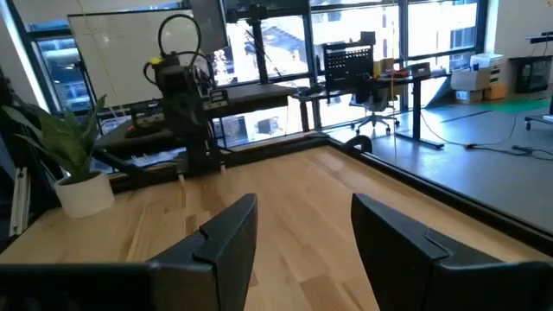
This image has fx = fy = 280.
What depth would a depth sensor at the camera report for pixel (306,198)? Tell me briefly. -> From the lens, pixel (306,198) is about 54 centimeters away.
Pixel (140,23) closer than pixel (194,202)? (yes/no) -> No
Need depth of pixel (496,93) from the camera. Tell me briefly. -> Looking through the camera, pixel (496,93) is about 444 centimeters away.
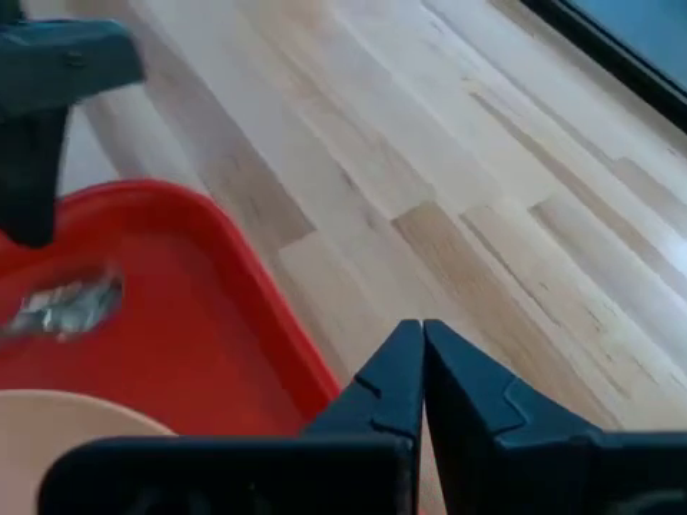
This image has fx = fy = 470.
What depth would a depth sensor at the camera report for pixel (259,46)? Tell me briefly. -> From the lens, pixel (259,46) is about 39 centimeters away.
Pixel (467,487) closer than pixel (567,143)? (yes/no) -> Yes
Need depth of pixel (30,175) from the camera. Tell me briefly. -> Looking through the camera, pixel (30,175) is about 22 centimeters away.
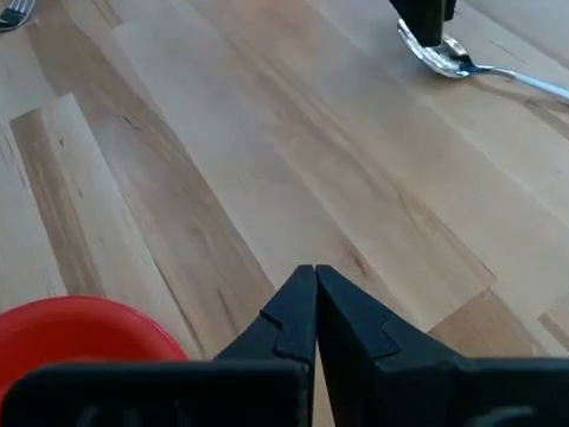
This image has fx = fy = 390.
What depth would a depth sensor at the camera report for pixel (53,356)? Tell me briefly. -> From the lens, pixel (53,356) is about 16 centimeters away.
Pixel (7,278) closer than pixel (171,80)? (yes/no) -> Yes
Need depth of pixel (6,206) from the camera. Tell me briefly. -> Looking through the camera, pixel (6,206) is about 22 centimeters away.
